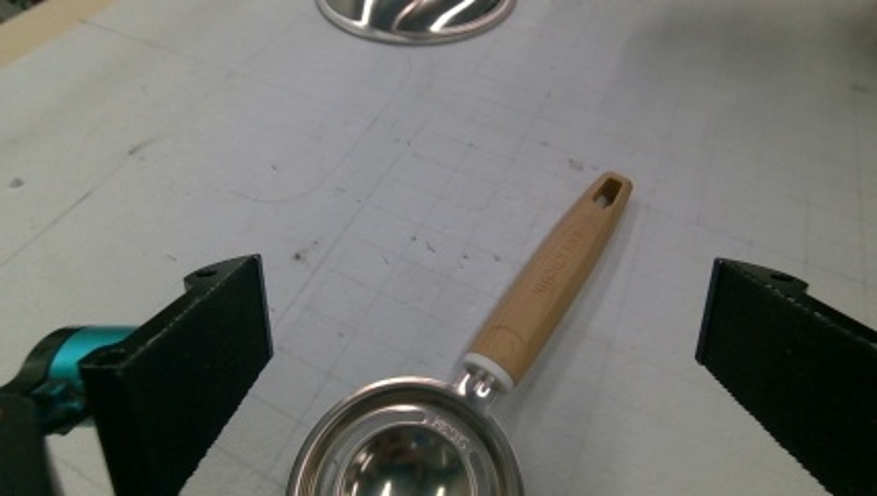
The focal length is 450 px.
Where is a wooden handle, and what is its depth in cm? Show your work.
Position in the image: (524, 317)
Edge pixels: (529, 259), (578, 292)
Apparent size = √((578 − 529)² + (292 − 259)²) = 59 px
True size ≈ 2.3 cm
Distance = focal length × true size / apparent size = 450 × 2.3 / 59 = 17.5 cm
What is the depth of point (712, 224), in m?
0.217
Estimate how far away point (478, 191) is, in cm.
22.6
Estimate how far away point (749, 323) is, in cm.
7.9
